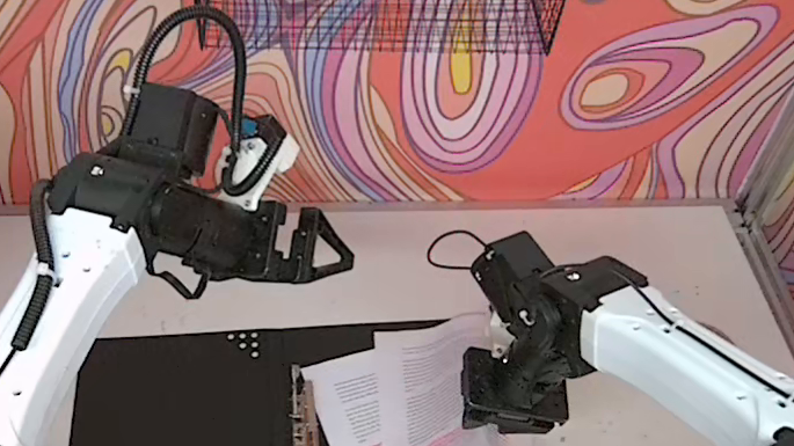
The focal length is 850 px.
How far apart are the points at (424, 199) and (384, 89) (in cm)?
20.4
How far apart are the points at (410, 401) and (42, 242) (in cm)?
57.6
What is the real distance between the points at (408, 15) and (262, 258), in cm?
49.7
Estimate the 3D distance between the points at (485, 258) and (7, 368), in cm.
44.2
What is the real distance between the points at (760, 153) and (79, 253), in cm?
106.4
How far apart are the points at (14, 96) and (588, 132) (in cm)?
78.6
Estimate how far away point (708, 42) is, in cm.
108.7
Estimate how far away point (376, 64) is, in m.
1.113
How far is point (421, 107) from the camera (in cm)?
116.2
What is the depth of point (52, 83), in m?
1.121
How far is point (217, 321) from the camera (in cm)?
110.4
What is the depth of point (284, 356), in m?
1.070
